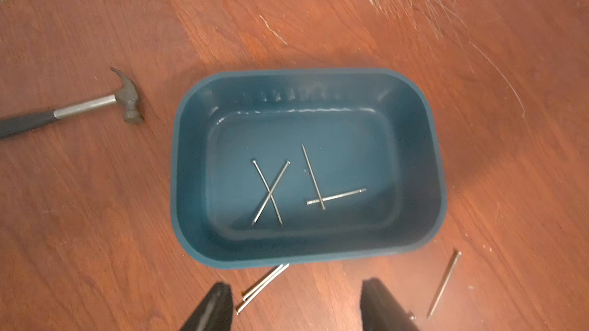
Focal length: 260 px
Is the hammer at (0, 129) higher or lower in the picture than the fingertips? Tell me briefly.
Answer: The hammer at (0, 129) is higher in the picture.
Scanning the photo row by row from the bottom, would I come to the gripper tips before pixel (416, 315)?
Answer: No.
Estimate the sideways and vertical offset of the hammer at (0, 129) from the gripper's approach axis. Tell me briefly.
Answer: Go 322 mm left and 30 mm down.
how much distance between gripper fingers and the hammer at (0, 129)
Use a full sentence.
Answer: The hammer at (0, 129) is located 376 mm from the end effector's fingertips.
